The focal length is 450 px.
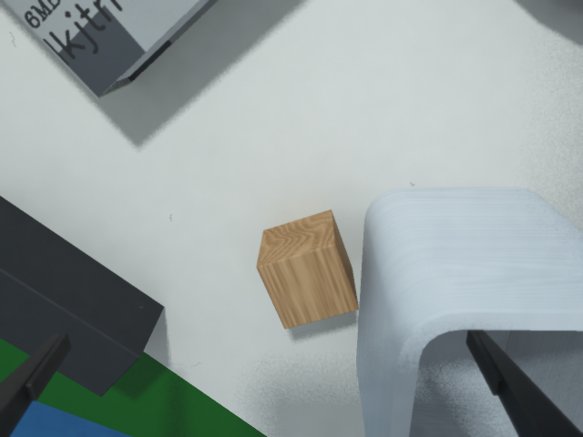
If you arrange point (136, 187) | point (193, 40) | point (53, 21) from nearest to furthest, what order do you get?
point (53, 21)
point (193, 40)
point (136, 187)

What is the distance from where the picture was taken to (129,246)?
0.210m

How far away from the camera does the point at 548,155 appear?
18.4cm

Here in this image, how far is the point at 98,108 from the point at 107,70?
0.136ft

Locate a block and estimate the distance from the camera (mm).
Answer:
(307, 270), 175 mm

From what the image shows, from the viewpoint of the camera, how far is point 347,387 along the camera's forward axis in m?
0.243

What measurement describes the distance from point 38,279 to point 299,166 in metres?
0.115

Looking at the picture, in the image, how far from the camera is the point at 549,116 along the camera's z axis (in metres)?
0.178

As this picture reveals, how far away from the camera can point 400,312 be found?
129 millimetres

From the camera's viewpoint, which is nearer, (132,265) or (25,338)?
(25,338)

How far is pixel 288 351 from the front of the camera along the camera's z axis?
0.767ft

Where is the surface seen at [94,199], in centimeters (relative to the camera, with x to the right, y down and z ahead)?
(-8.7, -0.8, 20.0)

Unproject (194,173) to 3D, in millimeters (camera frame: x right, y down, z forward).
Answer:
(-41, -19, 193)

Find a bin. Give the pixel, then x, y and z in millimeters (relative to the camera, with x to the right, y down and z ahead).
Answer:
(470, 285), at (50, 19, 126)

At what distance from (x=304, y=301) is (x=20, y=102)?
139mm

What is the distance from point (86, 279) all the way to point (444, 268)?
0.497 feet

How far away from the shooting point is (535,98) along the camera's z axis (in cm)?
17.5

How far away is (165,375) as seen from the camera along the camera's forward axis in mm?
244

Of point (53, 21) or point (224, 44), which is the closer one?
point (53, 21)
